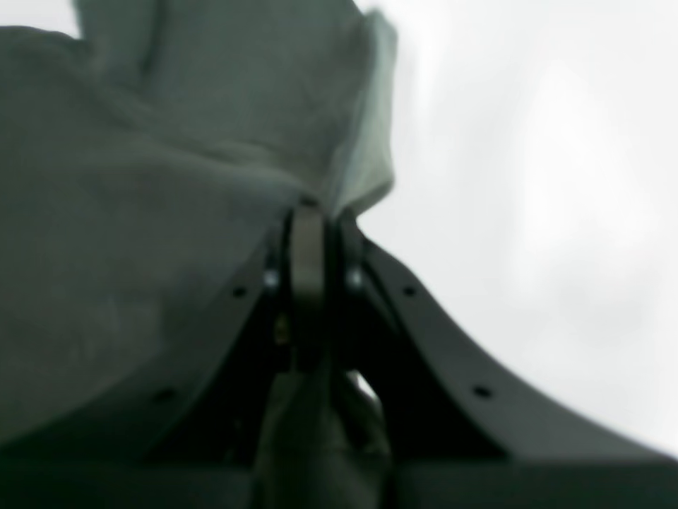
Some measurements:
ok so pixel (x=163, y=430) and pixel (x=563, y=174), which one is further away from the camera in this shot pixel (x=563, y=174)
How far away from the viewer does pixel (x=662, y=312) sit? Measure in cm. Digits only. 19.7
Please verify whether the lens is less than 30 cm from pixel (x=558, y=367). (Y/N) Y
